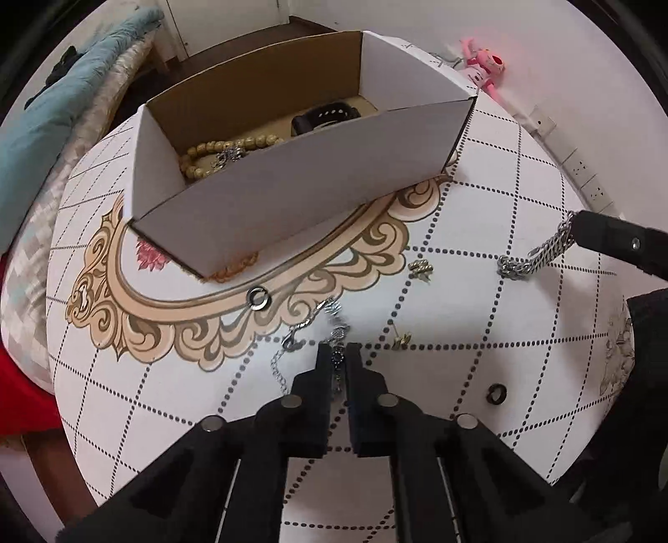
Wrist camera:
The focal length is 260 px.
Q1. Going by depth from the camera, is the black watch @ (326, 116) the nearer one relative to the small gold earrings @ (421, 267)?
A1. No.

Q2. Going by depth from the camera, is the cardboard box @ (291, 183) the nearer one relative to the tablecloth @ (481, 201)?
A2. Yes.

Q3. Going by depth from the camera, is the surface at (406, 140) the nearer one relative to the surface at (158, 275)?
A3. Yes.

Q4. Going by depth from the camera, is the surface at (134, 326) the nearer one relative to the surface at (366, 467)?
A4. No.

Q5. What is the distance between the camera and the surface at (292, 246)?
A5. About 14.8 centimetres.

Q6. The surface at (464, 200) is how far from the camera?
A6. About 15.8 centimetres.

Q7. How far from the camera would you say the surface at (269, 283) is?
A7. About 14.2 centimetres.

